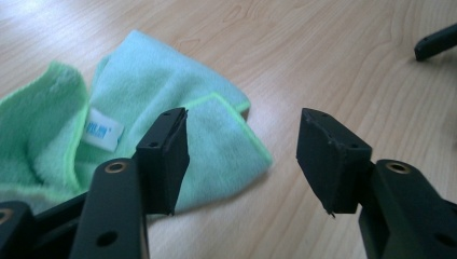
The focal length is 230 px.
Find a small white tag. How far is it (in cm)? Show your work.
Position in the image: (104, 130)
Opposite edges: (96, 146), (107, 118)
Apparent span = √((107 − 96)² + (146 − 118)²) = 30 px
Actual span ≈ 2.1 cm
Depth = focal length × actual span ÷ apparent span = 230 × 2.1 ÷ 30 = 16.1 cm
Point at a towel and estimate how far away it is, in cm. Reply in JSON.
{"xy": [150, 81], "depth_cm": 19.0}
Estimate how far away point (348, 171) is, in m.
0.076
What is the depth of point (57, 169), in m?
0.144
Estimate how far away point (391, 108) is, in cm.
21.1
